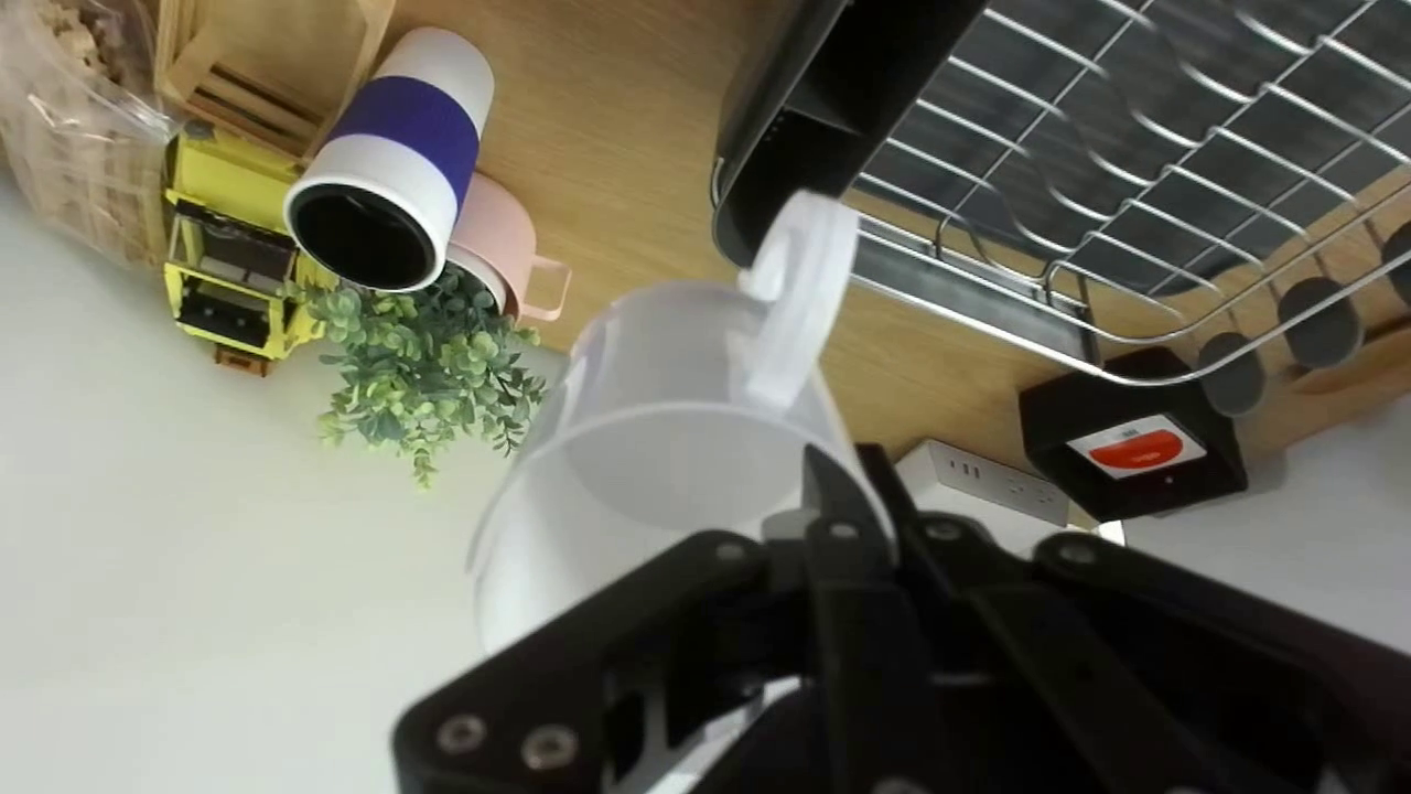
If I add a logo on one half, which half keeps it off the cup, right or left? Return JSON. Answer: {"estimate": "right"}
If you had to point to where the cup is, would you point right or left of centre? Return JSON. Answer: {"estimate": "left"}
